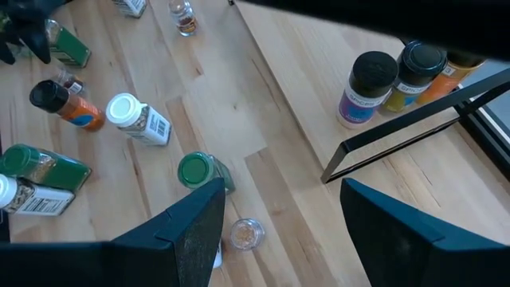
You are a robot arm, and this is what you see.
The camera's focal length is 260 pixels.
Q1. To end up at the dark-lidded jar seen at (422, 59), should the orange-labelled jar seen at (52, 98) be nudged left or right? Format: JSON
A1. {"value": "right"}

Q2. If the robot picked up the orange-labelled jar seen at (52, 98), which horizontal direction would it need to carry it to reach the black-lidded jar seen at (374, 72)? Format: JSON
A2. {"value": "right"}

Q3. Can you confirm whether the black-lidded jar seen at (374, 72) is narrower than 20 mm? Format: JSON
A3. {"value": false}

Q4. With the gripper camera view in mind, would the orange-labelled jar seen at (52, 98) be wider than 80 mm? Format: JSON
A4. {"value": false}

